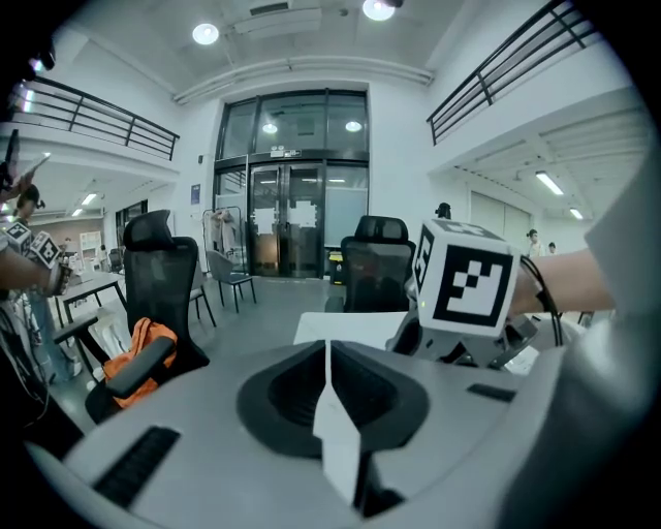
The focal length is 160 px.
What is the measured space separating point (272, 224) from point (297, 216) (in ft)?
1.901

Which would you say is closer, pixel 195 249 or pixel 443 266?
pixel 443 266

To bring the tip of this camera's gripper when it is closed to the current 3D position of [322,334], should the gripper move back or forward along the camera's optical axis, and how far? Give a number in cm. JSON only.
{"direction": "forward", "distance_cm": 30.2}

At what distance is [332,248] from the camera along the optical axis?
10.617 feet

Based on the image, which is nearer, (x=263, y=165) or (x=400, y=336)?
(x=400, y=336)

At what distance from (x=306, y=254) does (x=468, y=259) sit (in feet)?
10.628

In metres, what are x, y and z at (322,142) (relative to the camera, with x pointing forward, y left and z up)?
(2.776, 0.113, 2.533)

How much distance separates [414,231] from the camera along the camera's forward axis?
2.774 metres

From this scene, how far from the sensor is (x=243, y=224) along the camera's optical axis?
3.052 meters

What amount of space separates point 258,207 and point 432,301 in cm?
357.9

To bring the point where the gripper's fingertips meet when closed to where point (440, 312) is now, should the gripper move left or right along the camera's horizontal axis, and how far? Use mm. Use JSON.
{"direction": "right", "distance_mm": 70}

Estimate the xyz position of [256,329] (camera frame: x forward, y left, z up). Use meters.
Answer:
(1.572, 0.793, -0.730)

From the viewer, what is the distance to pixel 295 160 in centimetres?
285.5

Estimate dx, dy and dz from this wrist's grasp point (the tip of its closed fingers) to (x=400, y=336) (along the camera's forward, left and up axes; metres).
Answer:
(0.077, -0.088, -0.044)

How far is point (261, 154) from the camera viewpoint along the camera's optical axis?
9.042 feet

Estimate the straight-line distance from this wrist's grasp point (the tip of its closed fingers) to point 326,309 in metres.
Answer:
0.580

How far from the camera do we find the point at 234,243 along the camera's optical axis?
306.8cm

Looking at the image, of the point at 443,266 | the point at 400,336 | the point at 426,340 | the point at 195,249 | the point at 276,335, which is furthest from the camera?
the point at 276,335

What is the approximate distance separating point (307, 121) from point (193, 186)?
2.882 m

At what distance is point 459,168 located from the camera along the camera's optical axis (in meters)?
2.448

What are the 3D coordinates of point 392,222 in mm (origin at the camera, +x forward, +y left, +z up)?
(963, -424, 267)

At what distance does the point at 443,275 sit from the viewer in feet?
0.300

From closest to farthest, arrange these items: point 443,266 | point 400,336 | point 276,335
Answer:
1. point 443,266
2. point 400,336
3. point 276,335

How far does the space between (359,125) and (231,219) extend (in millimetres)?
3380

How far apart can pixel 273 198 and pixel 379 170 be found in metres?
2.195

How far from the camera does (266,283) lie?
295.6 centimetres

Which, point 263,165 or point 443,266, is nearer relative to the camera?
point 443,266
